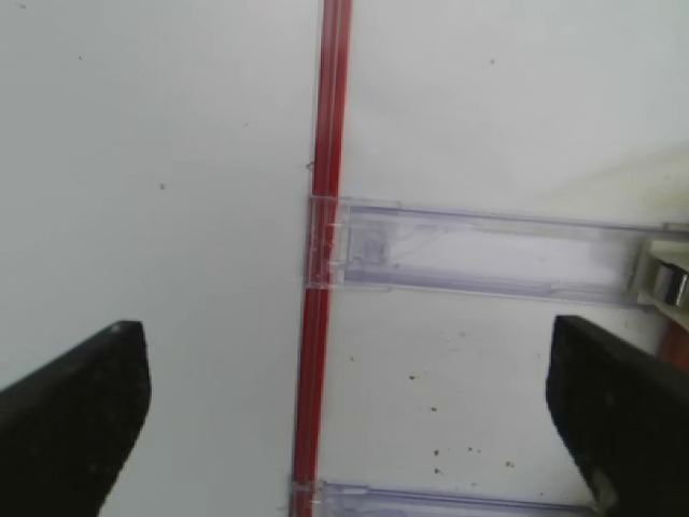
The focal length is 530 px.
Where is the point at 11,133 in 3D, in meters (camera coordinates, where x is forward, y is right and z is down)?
(0.212, -0.133, -0.040)

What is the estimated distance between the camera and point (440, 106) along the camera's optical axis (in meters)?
0.202

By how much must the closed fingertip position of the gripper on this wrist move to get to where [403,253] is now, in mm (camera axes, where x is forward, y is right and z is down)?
(99, 23, -20)

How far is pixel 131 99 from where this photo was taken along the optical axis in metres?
0.206

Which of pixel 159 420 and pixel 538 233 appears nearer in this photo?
pixel 159 420

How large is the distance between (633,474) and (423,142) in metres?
0.148

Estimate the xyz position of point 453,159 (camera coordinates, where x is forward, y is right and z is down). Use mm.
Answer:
(208, 43, -29)

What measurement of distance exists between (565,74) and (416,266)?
0.093 meters

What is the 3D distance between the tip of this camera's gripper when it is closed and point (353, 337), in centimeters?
11.2

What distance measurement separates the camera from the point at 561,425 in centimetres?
9.9

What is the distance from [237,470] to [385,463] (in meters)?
0.071

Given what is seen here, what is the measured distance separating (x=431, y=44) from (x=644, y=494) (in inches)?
6.41

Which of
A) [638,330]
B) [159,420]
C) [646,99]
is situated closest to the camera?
[159,420]

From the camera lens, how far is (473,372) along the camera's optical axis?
0.766ft

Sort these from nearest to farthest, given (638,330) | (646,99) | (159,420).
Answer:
(159,420) < (646,99) < (638,330)

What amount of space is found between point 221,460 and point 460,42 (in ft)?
0.696

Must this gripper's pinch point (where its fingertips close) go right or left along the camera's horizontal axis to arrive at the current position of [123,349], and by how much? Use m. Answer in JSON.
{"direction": "left", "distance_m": 0.043}

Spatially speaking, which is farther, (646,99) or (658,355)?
(658,355)

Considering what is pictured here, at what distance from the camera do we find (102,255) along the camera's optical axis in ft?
0.738

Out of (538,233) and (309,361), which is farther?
(309,361)

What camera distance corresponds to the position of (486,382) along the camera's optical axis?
23.5 cm

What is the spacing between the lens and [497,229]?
215 mm

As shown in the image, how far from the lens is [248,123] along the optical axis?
0.680 ft

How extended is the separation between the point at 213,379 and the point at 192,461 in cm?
4.6

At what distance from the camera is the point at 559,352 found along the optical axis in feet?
0.329

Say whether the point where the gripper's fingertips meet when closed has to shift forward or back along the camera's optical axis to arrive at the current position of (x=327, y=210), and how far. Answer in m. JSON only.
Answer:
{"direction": "forward", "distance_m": 0.095}

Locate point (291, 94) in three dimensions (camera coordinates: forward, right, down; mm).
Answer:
(203, -21, -54)
